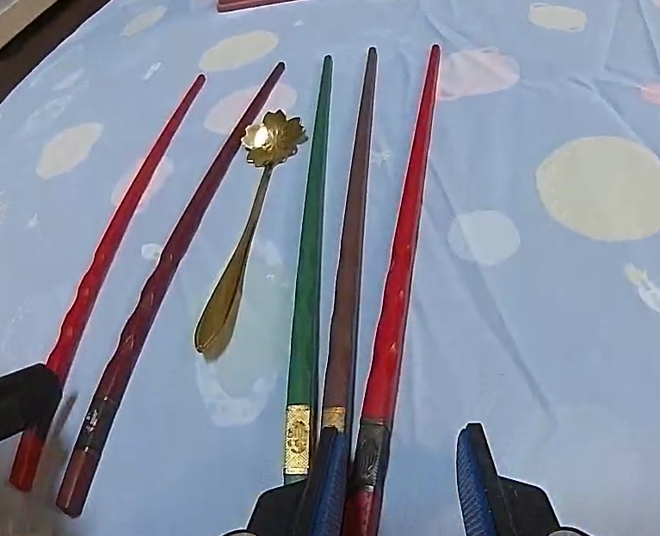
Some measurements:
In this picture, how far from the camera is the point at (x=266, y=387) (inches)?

Roughly 6.0 in from the viewpoint.

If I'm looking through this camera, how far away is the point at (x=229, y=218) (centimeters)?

Maybe 20.8 cm.

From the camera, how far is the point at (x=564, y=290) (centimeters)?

It's roughly 14.8 cm from the lens.

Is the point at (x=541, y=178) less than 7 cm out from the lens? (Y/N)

N

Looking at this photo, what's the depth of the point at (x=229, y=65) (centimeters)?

Close to 30.3 cm.

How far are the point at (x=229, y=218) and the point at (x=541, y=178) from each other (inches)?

I get 4.7 in.

